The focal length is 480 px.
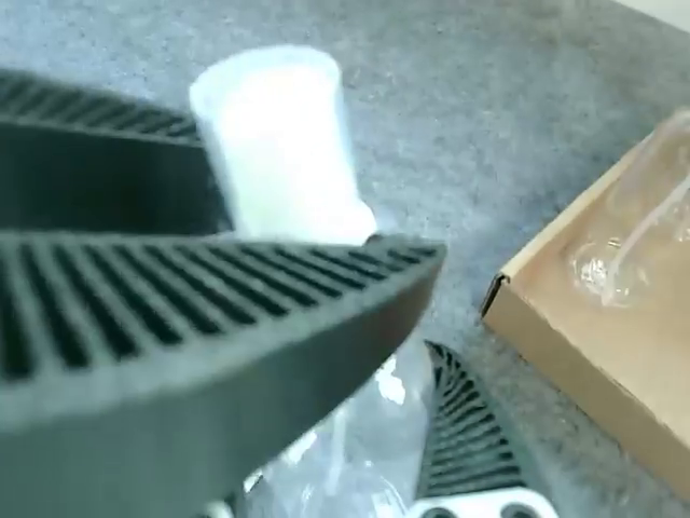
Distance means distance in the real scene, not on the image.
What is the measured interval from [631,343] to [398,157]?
15.4cm

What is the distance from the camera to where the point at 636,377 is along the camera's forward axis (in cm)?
21.4

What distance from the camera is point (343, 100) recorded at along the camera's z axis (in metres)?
0.309

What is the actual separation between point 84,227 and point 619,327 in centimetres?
22.8

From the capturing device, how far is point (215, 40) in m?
0.343

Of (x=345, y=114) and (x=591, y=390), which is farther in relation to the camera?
(x=345, y=114)

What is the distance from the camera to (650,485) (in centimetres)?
19.1

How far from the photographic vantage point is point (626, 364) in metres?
0.217

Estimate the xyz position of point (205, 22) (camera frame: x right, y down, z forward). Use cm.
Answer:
(-11.0, -17.2, 35.5)

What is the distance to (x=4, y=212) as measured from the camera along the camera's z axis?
60 millimetres

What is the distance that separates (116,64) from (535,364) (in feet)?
1.059

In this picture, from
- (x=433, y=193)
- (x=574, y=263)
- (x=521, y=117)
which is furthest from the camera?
(x=521, y=117)

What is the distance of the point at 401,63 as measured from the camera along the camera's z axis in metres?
0.329

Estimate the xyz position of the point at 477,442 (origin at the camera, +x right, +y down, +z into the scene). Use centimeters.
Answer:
(2.2, 3.3, 8.9)

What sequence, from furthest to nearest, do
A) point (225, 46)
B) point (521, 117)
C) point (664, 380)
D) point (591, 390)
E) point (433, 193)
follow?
point (225, 46)
point (521, 117)
point (433, 193)
point (664, 380)
point (591, 390)

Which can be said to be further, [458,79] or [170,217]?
[458,79]

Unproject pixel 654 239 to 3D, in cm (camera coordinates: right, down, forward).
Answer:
(15.3, -1.1, 25.1)

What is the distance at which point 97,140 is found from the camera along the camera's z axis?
0.062 metres

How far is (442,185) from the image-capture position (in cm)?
27.3

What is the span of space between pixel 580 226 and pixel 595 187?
0.024 meters

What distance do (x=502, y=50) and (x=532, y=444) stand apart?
259 mm

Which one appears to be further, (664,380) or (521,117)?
(521,117)

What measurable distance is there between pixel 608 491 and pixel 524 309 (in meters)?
0.078
